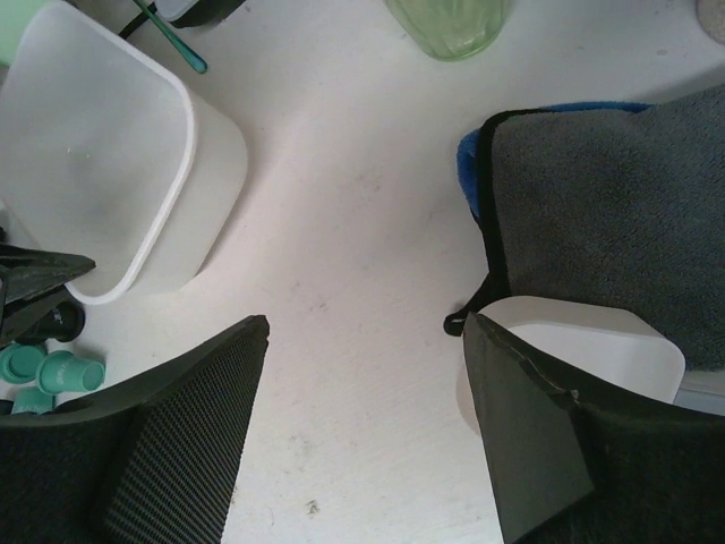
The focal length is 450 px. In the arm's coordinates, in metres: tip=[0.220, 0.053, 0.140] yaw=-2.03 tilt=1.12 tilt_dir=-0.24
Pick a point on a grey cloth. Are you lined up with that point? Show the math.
Grey cloth: pixel (600, 193)
Spot straight below the gripper: (443, 343)
Gap right in the image ≈ 0.086 m
Gap up in the image ≈ 0.064 m
Image right, in the arm's axes = (cos(yaw), sin(yaw)) = (cos(-2.03), sin(-2.03)) = (-0.443, -0.896)
Image up, in the arm's axes = (-sin(yaw), cos(yaw)) = (0.896, -0.443)
Move = gap right × image right + gap up × image up = 0.086 × (-0.443, -0.896) + 0.064 × (0.896, -0.443) = (0.019, -0.105) m
Target = tip + move = (0.220, 0.053) + (0.019, -0.105) = (0.239, -0.052) m
Length of the move = √(0.019² + (-0.105)²) = 0.107 m
Lined up (within 0.02 m)? 0.107 ≥ 0.02, so no
